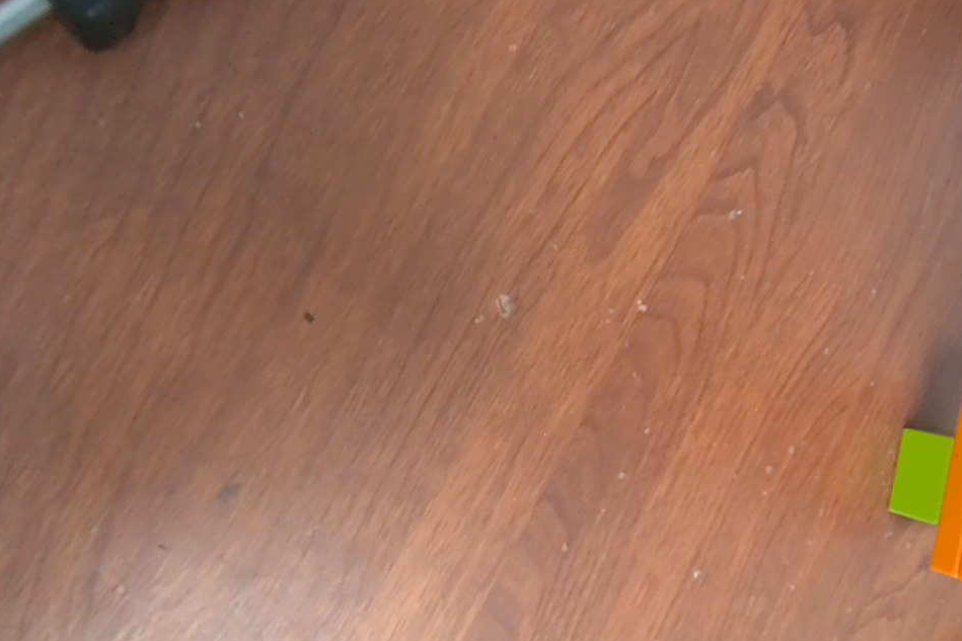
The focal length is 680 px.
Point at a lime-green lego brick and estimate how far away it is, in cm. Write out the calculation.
Position in the image: (927, 448)
Endpoints: (913, 518), (928, 433)
Size in pixels = √((928 - 913)² + (518 - 433)²) = 86 px
Real size ≈ 3.2 cm
Distance = focal length · real size / size in pixels = 680 · 3.2 / 86 = 25.3 cm
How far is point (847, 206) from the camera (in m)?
0.23
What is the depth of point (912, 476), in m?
0.27
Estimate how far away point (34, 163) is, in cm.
12.6
